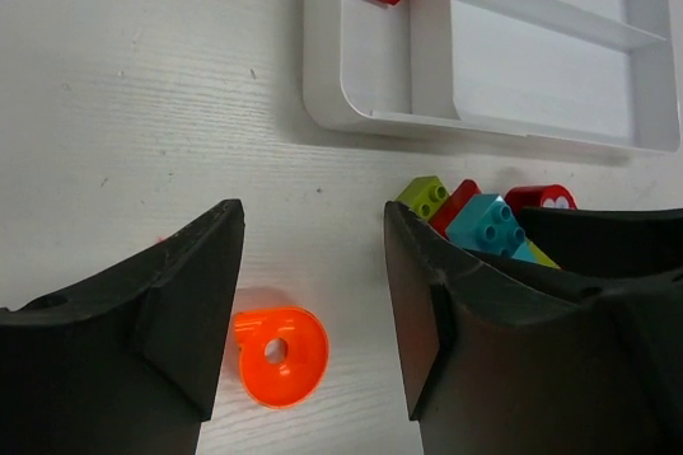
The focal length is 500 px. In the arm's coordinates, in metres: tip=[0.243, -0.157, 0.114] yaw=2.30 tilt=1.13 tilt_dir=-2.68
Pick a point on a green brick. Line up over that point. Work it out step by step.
Green brick: pixel (426, 193)
Going straight down, the gripper lands at: (215, 223)
Error right in the picture ~ 0.119 m
Error up in the picture ~ 0.018 m
Picture right, in the arm's axes = (cos(yaw), sin(yaw)) = (cos(2.30), sin(2.30)) = (-0.666, 0.746)
Picture up, in the arm's axes = (-sin(yaw), cos(yaw)) = (-0.746, -0.666)
Move = error right * picture right + error up * picture up = 0.119 * (-0.666, 0.746) + 0.018 * (-0.746, -0.666) = (-0.093, 0.077) m
Target = tip + move = (0.243, -0.157) + (-0.093, 0.077) = (0.150, -0.080) m
Distance to move = sqrt((-0.093)**2 + 0.077**2) = 0.121 m
Lined up before the move (within 0.02 m)? 0.121 >= 0.02, so no
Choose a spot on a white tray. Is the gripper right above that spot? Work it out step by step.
White tray: pixel (550, 47)
Going straight down, the gripper lands at: (215, 223)
Error right in the picture ~ 0.259 m
Error up in the picture ~ 0.141 m
Picture right, in the arm's axes = (cos(yaw), sin(yaw)) = (cos(2.30), sin(2.30)) = (-0.666, 0.746)
Picture up, in the arm's axes = (-sin(yaw), cos(yaw)) = (-0.746, -0.666)
Move = error right * picture right + error up * picture up = 0.259 * (-0.666, 0.746) + 0.141 * (-0.746, -0.666) = (-0.278, 0.099) m
Target = tip + move = (0.243, -0.157) + (-0.278, 0.099) = (-0.035, -0.058) m
Distance to move = sqrt((-0.278)**2 + 0.099**2) = 0.295 m
Lined up (within 0.02 m)? 0.295 >= 0.02, so no
